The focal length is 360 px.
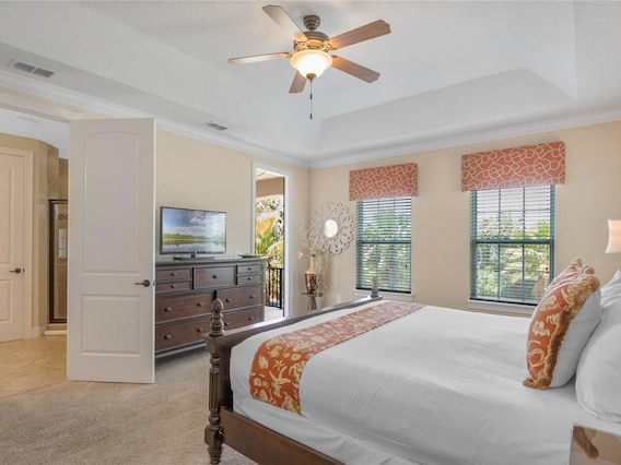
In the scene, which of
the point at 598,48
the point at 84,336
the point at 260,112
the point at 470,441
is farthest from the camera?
the point at 260,112

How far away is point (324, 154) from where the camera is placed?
5.50 m

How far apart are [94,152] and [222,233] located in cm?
173

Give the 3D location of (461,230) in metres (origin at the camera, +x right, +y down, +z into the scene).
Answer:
(1.89, -0.02, 4.62)

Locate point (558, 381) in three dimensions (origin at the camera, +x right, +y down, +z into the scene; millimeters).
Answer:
(963, 581, 1456)

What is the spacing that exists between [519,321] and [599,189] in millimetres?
2174

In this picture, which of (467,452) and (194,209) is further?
(194,209)

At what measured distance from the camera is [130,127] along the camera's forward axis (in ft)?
10.5

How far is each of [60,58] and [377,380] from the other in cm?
312

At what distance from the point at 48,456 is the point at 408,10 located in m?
3.73

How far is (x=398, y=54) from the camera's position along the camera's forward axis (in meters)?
3.29

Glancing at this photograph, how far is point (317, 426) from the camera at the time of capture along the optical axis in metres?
1.65

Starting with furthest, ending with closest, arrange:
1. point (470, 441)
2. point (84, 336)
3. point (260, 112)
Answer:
1. point (260, 112)
2. point (84, 336)
3. point (470, 441)

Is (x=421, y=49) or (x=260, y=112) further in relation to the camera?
(x=260, y=112)

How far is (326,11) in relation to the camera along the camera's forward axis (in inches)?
106

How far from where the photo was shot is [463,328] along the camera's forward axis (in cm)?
241

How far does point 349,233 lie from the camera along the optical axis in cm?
559

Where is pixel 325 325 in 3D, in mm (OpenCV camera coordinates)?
(92, 600, 2343)

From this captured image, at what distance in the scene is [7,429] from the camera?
231 centimetres

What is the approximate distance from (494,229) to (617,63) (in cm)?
208

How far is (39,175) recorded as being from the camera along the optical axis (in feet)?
15.3

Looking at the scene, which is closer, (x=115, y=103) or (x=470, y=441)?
(x=470, y=441)

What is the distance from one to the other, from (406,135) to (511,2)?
83.2 inches
